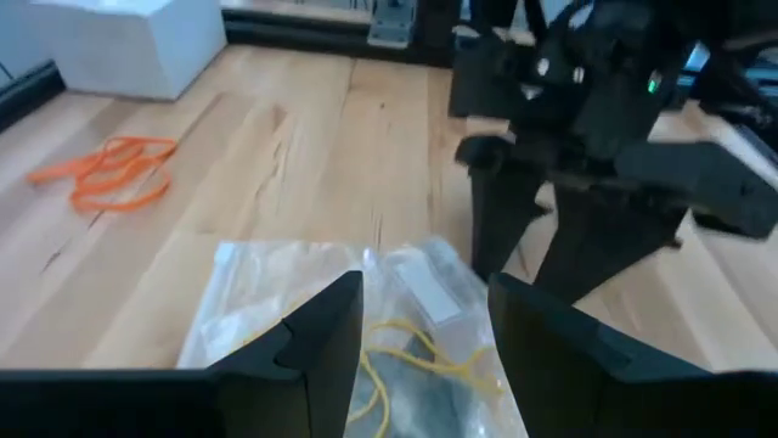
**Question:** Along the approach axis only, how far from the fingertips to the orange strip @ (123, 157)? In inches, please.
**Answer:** 8.4 in

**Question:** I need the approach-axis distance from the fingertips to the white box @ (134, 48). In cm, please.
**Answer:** 27.9 cm

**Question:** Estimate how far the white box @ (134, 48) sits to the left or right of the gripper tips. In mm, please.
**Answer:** 239 mm to the left

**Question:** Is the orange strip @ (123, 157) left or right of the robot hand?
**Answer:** Left

